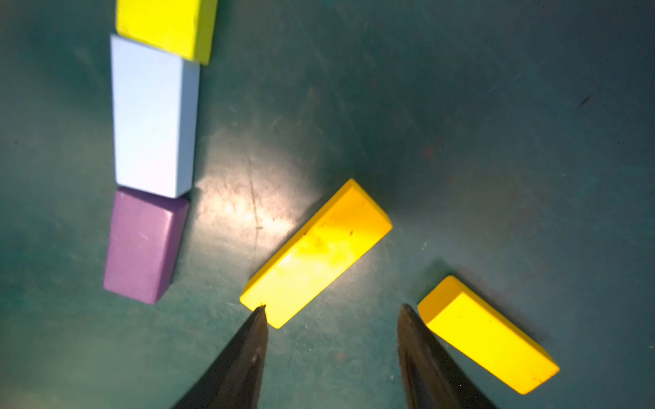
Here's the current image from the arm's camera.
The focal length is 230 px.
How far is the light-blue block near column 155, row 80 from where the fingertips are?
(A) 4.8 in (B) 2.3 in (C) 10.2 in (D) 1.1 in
(A)
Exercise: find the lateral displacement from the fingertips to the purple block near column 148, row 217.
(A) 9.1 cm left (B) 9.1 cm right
(A)
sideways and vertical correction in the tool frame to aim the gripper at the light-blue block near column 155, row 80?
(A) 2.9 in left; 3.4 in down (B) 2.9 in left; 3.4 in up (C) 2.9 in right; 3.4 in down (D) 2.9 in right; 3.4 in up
(B)
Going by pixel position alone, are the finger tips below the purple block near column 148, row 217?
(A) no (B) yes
(B)
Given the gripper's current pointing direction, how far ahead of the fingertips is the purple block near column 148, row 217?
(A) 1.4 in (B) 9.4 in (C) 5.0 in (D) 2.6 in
(A)
